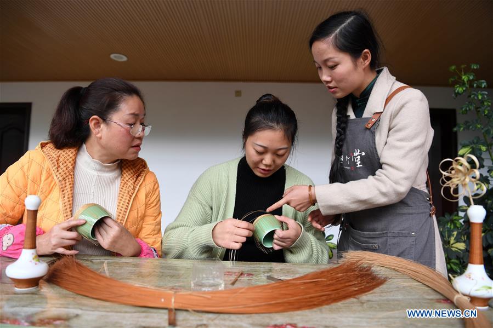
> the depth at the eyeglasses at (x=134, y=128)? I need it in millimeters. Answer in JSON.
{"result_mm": 1143}
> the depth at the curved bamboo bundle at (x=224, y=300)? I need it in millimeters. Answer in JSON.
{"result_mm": 691}
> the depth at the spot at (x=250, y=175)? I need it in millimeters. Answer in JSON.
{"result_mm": 1257}
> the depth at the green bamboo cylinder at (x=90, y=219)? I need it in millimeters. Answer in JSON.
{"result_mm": 898}
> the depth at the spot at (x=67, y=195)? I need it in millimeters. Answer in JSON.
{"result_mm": 1100}
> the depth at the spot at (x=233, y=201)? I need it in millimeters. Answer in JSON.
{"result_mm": 1221}
